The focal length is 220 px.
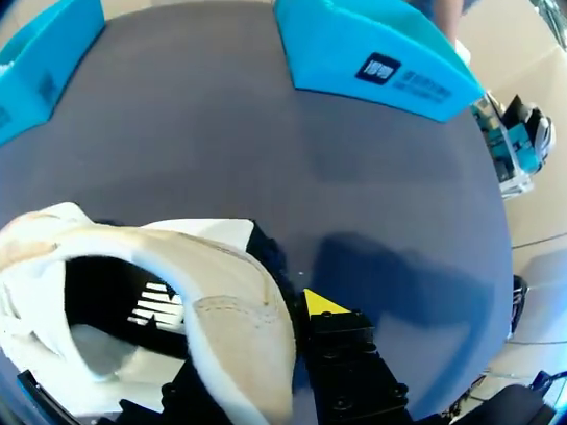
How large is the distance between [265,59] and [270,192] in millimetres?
221

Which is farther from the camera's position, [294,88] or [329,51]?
[294,88]

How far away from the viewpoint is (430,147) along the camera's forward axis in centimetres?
33.2

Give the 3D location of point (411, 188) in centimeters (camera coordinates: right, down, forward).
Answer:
(19.2, -3.7, 29.0)

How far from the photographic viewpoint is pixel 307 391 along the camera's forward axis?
186mm

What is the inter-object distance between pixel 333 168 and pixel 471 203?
1.151 feet

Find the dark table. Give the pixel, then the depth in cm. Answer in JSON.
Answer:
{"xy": [250, 111], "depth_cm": 25.1}

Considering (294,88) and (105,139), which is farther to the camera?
(294,88)

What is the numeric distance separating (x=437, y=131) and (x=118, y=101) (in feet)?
1.867

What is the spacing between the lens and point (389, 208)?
0.882 feet

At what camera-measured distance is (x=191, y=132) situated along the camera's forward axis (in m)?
0.225

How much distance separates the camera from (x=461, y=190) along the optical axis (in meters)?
0.336

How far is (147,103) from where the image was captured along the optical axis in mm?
219

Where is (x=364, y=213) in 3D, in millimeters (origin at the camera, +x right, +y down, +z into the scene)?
(99, 1, 257)

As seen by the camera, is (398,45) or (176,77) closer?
(398,45)

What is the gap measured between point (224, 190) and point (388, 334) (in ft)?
0.874

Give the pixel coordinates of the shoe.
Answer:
(213, 276)

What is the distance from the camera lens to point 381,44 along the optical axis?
7.49 inches

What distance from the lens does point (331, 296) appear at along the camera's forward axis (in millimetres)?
223
